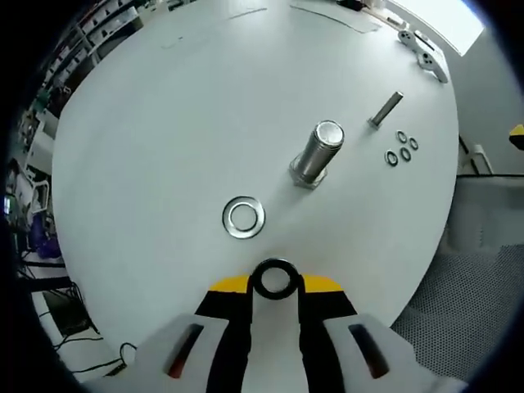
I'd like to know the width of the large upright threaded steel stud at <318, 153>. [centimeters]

about 1.8 centimeters

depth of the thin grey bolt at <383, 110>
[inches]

about 5.5 inches

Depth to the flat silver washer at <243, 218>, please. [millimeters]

about 145 millimeters

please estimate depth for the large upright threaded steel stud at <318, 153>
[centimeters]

about 9.7 centimeters

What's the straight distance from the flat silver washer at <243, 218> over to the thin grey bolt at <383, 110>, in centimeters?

about 18.1 centimeters

